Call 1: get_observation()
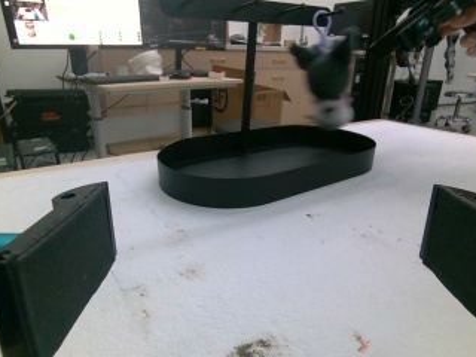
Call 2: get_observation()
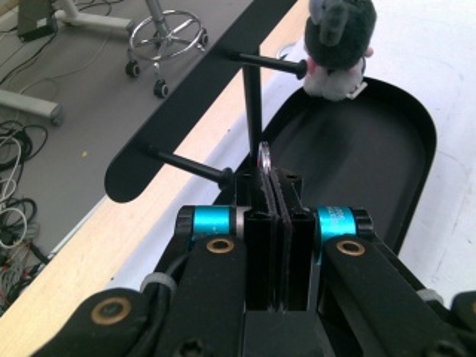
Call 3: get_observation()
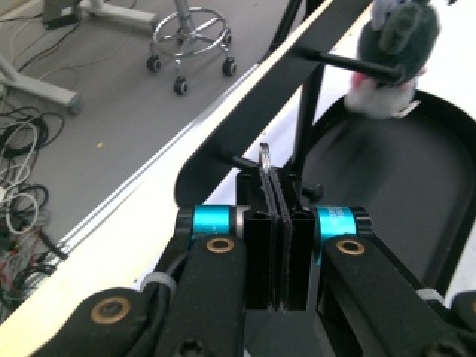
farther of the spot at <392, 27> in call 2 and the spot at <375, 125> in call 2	spot at <392, 27> in call 2
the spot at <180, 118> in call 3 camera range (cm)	130
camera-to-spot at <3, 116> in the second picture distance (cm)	145
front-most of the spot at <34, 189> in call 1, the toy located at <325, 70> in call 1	spot at <34, 189> in call 1
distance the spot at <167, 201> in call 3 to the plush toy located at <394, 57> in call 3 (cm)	25
